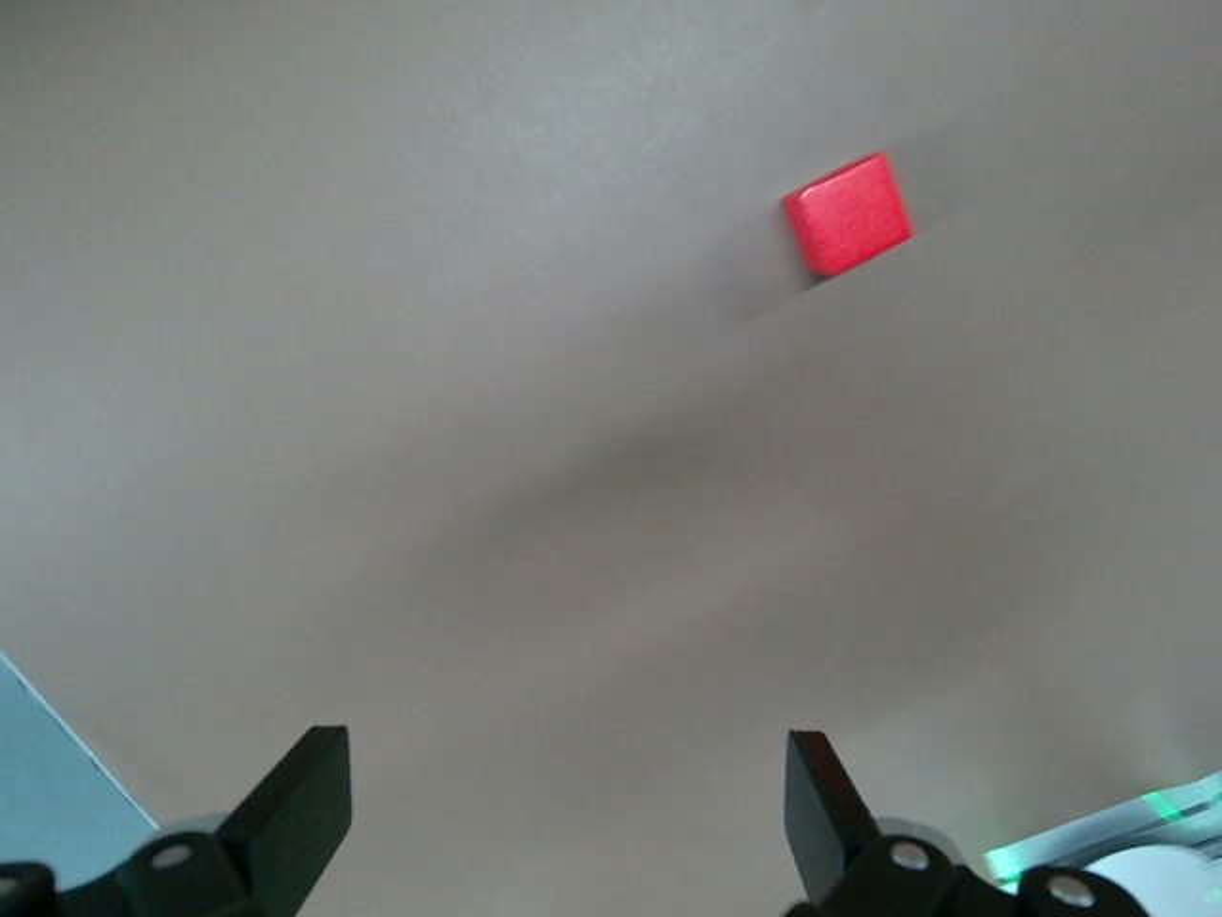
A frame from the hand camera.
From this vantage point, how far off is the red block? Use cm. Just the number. 39.7
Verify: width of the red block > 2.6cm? Yes
